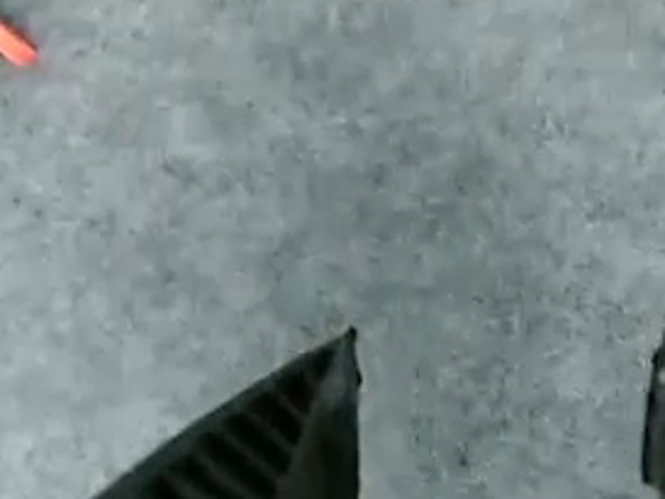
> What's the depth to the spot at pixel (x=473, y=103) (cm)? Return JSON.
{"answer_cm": 25.0}
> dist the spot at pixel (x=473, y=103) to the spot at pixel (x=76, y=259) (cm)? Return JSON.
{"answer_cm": 11.1}
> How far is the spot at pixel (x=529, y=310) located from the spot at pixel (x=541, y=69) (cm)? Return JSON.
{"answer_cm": 5.7}
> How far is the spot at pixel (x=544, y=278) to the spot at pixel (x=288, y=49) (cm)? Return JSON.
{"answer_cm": 9.5}
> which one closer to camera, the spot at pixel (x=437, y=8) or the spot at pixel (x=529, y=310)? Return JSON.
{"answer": "spot at pixel (x=529, y=310)"}
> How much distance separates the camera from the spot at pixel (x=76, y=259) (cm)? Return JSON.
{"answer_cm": 28.8}
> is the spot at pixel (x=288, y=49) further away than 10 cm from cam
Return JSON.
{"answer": true}
